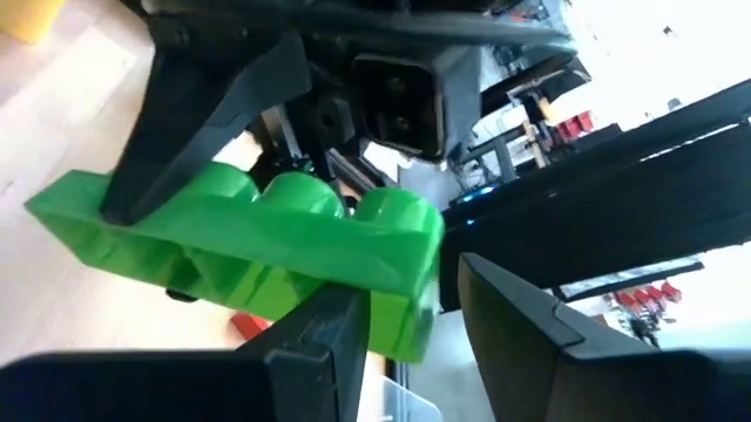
The long green studded brick is positioned to the gripper's left.
In the end effector frame, the vertical misalignment between the approach axis and the long green studded brick is 0.015 m up.
The distance between the camera and the long green studded brick comes out to 0.092 m.
